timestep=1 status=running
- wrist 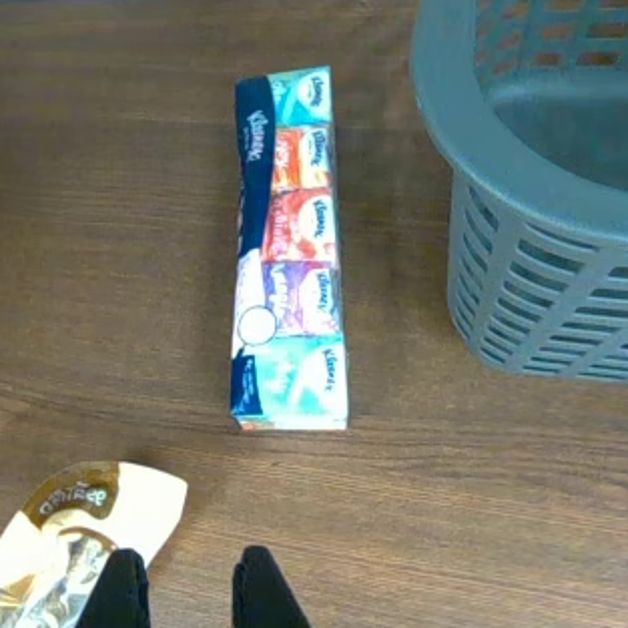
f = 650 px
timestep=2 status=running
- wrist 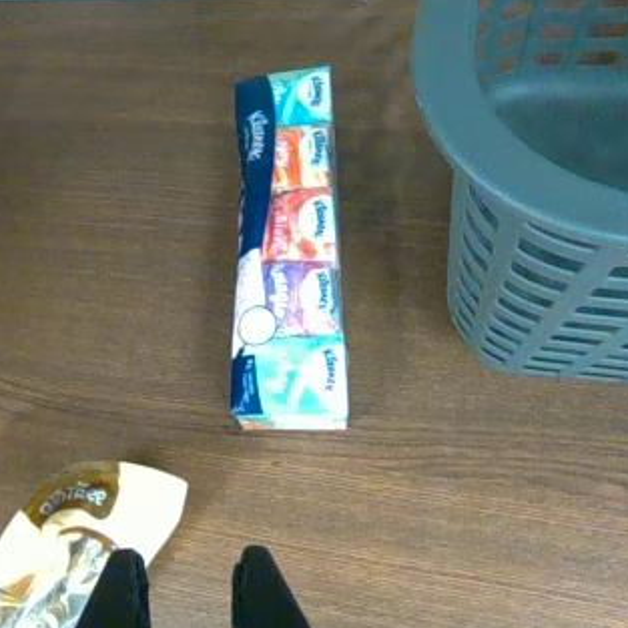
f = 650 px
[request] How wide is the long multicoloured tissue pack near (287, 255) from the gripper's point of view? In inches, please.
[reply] 2.6
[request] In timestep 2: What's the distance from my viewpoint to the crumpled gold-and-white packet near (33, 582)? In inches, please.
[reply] 16.3
